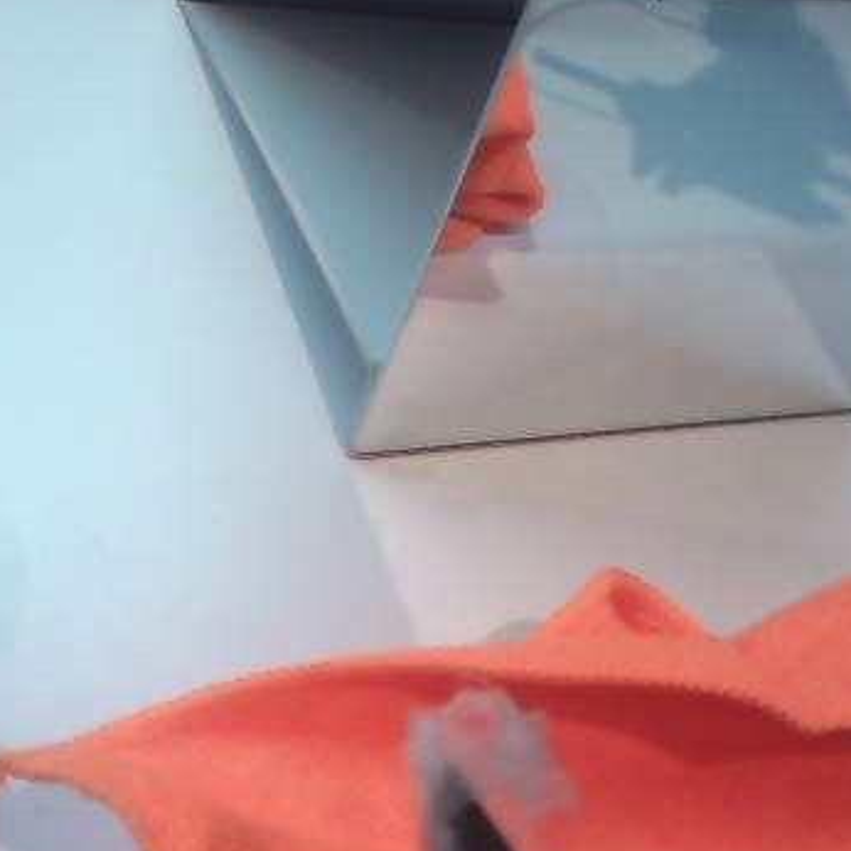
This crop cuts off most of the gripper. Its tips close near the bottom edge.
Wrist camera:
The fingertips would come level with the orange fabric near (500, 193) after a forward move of 7 inches.
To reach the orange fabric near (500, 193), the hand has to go right.
